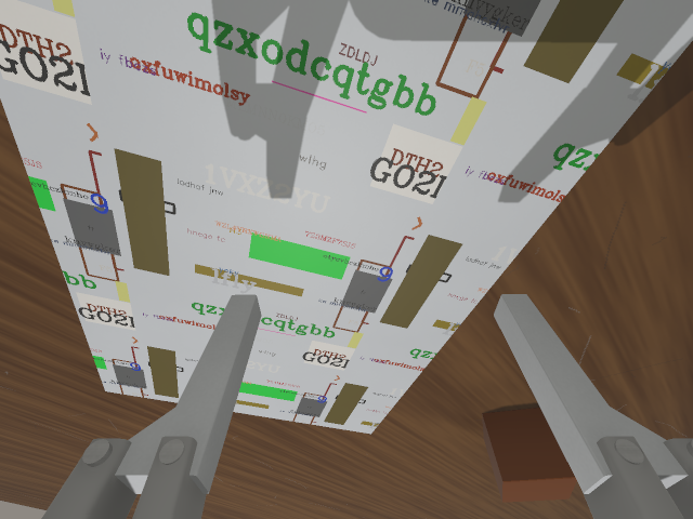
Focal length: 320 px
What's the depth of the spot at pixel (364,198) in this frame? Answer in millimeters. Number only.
130
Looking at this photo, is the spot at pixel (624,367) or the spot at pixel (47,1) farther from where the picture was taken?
spot at pixel (624,367)
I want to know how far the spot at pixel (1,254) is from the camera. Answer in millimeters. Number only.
155
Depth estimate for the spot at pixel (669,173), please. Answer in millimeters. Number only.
121
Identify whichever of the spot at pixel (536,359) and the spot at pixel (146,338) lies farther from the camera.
spot at pixel (146,338)
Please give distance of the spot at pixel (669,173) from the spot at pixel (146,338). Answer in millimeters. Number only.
270
